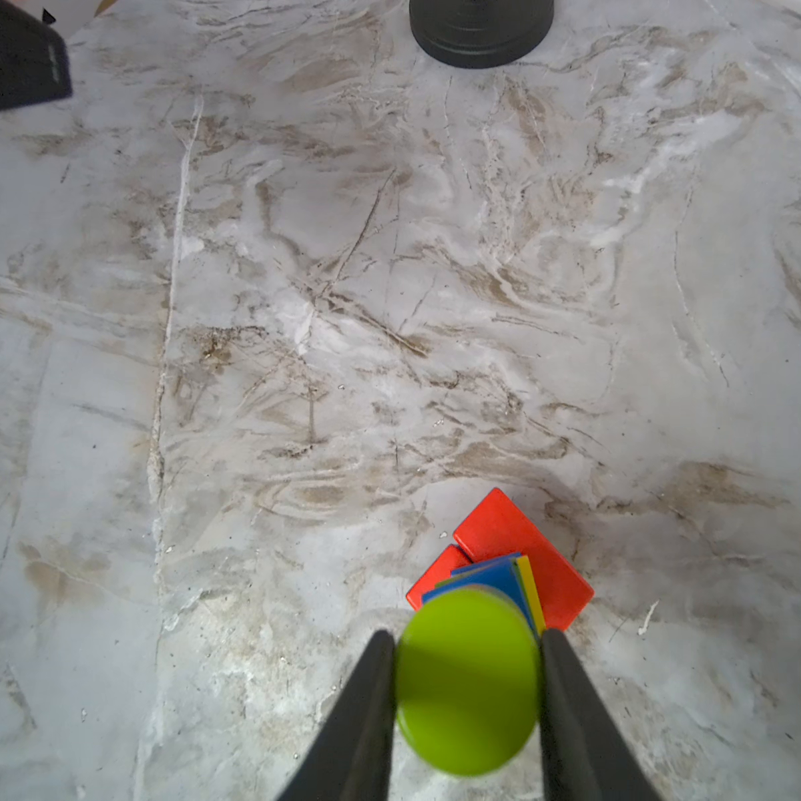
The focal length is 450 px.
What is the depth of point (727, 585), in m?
0.23
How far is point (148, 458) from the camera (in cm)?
27.0
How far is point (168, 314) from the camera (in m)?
0.30
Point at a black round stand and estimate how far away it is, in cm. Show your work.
Position in the image: (474, 35)
Edge pixels: (413, 34), (546, 34)
Size in pixels = 546 - 413 = 133 px
Actual size: about 10.2 cm
Depth = focal length * actual size / size in pixels = 450 * 10.2 / 133 = 34.5 cm
